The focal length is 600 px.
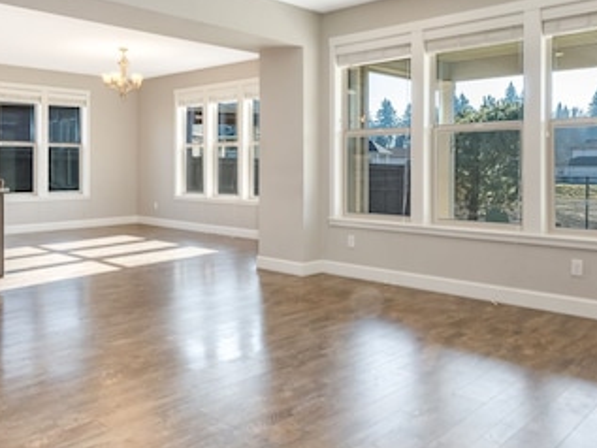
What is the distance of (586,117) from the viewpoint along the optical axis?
484 cm

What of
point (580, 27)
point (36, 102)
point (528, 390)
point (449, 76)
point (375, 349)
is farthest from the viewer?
point (36, 102)

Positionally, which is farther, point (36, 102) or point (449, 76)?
point (36, 102)

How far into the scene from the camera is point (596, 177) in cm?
485

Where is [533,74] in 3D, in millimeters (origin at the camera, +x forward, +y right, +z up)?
(4960, 1888, 1225)

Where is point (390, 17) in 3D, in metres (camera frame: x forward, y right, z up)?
(5.73, 0.87, 1.99)

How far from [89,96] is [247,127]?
3.11m

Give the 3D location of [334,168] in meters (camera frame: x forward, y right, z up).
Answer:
(6.33, 0.36, 0.60)

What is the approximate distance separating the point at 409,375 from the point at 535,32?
10.0ft

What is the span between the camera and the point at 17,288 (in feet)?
17.9

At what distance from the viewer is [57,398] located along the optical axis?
2.97m

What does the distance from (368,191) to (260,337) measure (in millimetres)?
2622

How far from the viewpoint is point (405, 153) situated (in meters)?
5.86

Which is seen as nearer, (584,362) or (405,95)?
(584,362)

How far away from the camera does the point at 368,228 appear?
6.09m

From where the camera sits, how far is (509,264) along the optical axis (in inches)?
204

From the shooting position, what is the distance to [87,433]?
8.52 feet

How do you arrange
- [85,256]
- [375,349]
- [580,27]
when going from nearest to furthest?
1. [375,349]
2. [580,27]
3. [85,256]

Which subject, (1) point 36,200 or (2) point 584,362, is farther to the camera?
(1) point 36,200

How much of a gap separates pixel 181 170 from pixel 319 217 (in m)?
4.66

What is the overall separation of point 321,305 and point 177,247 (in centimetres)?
369

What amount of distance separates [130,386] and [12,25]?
5.23 metres

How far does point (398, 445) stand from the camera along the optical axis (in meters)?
2.62
